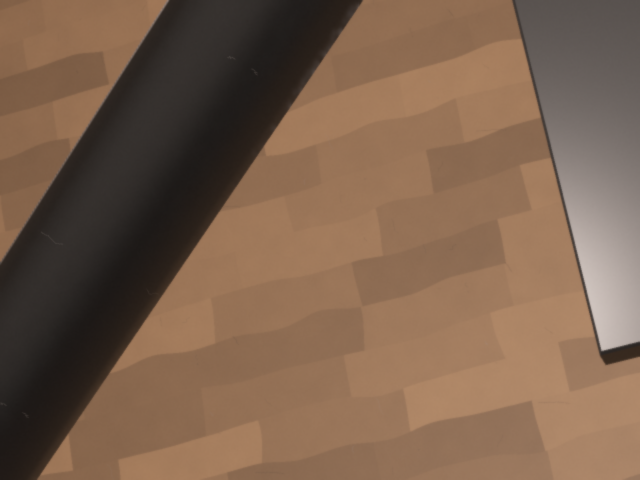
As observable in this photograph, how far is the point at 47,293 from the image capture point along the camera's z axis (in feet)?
1.456

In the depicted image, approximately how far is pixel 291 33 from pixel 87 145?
6.7cm

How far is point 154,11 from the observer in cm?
194.5

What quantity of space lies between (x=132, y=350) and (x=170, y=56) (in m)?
1.408

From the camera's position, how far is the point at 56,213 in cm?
44.2

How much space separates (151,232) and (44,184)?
1509mm

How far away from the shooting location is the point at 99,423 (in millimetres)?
1796

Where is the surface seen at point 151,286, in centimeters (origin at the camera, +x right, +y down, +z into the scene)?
(-4.8, 1.3, 45.0)

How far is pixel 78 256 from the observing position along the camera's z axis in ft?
1.443

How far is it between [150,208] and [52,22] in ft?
5.258

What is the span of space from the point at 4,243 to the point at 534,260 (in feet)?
2.130

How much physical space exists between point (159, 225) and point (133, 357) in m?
1.388

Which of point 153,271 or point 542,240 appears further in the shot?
point 542,240

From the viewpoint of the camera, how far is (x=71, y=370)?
45.3 centimetres

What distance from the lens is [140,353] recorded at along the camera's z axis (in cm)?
180.7

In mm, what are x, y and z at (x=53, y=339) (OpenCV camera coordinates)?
(-76, 28, 447)

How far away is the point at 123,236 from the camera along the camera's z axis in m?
0.437

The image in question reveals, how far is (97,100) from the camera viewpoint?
6.336 feet

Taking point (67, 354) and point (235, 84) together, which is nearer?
point (235, 84)

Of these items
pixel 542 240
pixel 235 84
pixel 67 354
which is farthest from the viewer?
pixel 542 240

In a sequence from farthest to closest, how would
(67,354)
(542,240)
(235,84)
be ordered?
(542,240), (67,354), (235,84)

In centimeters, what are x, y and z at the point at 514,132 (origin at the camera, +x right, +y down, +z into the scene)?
(21.6, -11.9, 174.7)
